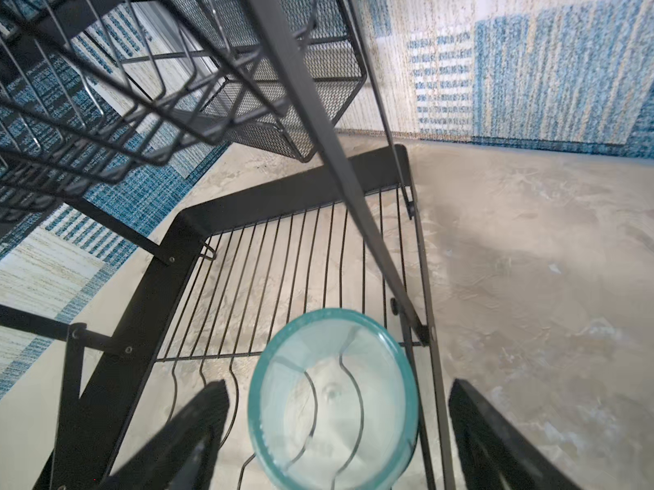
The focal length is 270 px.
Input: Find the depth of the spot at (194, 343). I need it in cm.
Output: The photo places the spot at (194, 343) at a depth of 31.6 cm.
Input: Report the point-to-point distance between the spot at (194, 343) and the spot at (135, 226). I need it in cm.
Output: The distance from the spot at (194, 343) to the spot at (135, 226) is 37.8 cm.
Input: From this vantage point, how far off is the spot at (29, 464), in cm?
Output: The depth of the spot at (29, 464) is 33.4 cm.
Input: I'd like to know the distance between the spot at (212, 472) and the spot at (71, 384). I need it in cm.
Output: A string stretched from the spot at (212, 472) to the spot at (71, 384) would measure 22.3 cm.
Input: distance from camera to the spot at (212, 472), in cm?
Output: The spot at (212, 472) appears at a camera distance of 9.0 cm.
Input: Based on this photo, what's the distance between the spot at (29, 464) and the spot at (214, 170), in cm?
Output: The spot at (214, 170) lies at a distance from the spot at (29, 464) of about 45.1 cm.
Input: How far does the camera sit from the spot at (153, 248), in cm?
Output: The depth at the spot at (153, 248) is 31.0 cm.
